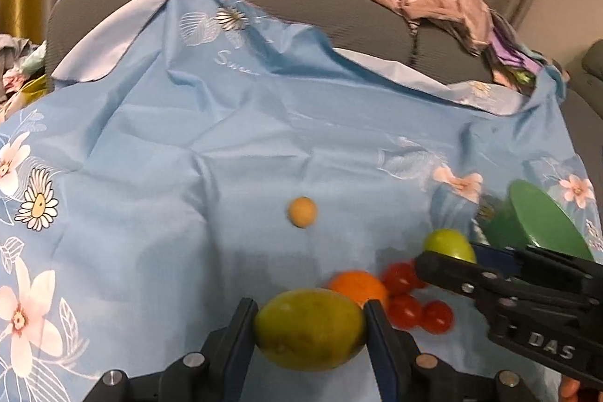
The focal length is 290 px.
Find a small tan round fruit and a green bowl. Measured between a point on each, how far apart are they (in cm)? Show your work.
Small tan round fruit: at (301, 210), depth ≈ 24.3 cm
Green bowl: at (549, 231), depth ≈ 32.3 cm
Gap in the image plane ≈ 36.8 cm
Depth gap = 32.3 - 24.3 = 8.0 cm
Straight-line distance = sqrt(gap in the image plane^2 + depth gap^2) = sqrt(36.8^2 + 8.0^2) = 37.7 cm
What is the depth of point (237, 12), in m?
0.34
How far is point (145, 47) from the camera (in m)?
0.33
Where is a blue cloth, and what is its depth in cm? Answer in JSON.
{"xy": [113, 229], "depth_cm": 18.3}
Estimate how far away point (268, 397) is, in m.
0.16
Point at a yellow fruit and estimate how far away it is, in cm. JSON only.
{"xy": [306, 330], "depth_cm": 10.0}
